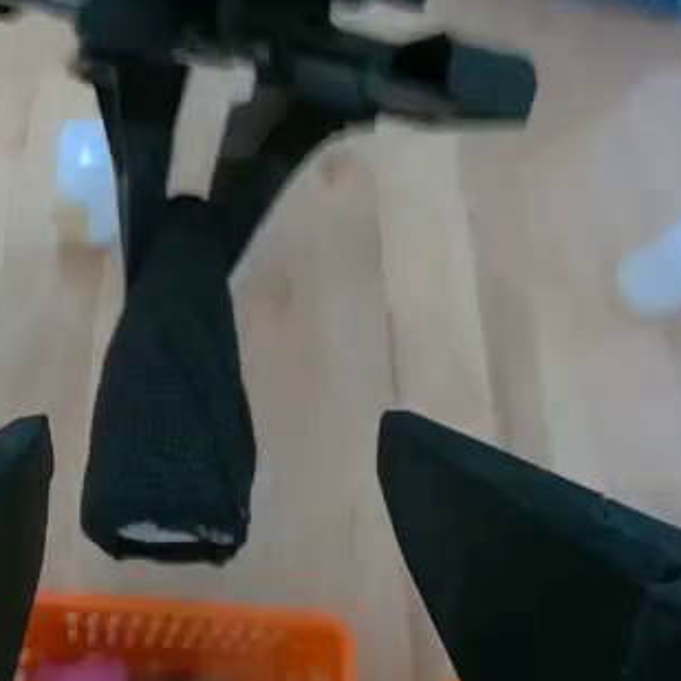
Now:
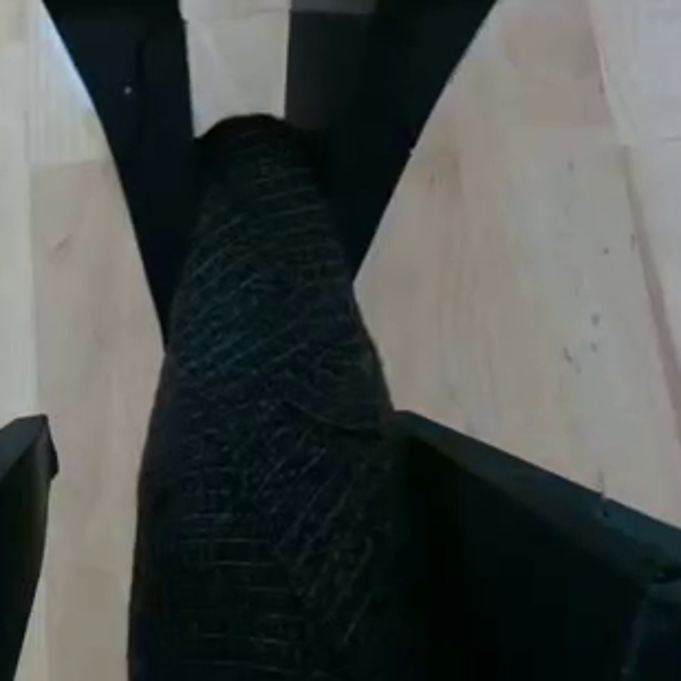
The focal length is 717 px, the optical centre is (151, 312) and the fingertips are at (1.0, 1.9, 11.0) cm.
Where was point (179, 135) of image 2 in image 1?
[158, 192]
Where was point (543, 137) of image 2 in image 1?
[345, 290]
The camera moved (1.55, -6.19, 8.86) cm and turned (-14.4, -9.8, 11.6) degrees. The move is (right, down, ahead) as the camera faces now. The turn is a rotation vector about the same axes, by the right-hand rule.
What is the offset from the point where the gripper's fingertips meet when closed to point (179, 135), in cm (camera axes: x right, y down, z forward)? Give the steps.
Match in image 1: (158, 192)
Lens distortion: small
With the camera's turn undone = (158, 192) rotated by (14.4, 9.8, -11.6) degrees = (241, -20)
Shift in y = -20 - 135 = -155 px
Pixels from centre = -20 - 312 = -332 px
Depth = (focal length · move down - pixels from centre · move ahead) / shift = (717 · (-6.19) - (-332) · 8.86) / (-155) = (-4438.23 - (-2941.52)) / (-155) = -1496.71 / (-155) = 9.7 cm
Right of the camera = (x - centre x) · depth / focal length = (179 - 151) · 9.7 / 717 = 0.4 cm
Down from the camera = (y - centre y) · depth / focal length = (135 - 312) · 9.7 / 717 = -2.4 cm
From the fingertips = (right, down, depth) - fingertips = (0.4, -2.4, 9.7) - (1.0, 1.9, 11.0) = (-0.6, -4.3, -1.3) cm
Between the fingers? no
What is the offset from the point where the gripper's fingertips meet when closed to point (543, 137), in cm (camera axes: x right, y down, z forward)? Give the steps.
Match in image 1: (345, 290)
Lens distortion: small
With the camera's turn undone = (345, 290) rotated by (14.4, 9.8, -11.6) degrees = (469, 40)
Shift in y = 40 - 137 = -97 px
Pixels from centre = 40 - 312 = -272 px
Depth = (focal length · move down - pixels from centre · move ahead) / shift = (717 · (-6.19) - (-272) · 8.86) / (-97) = (-4438.23 - (-2409.92)) / (-97) = -2028.31 / (-97) = 20.9 cm
Right of the camera = (x - centre x) · depth / focal length = (543 - 151) · 20.9 / 717 = 11.4 cm
Down from the camera = (y - centre y) · depth / focal length = (137 - 312) · 20.9 / 717 = -5.1 cm
From the fingertips = (right, down, depth) - fingertips = (11.4, -5.1, 20.9) - (1.0, 1.9, 11.0) = (10.4, -7.0, 9.9) cm
Between the fingers? no
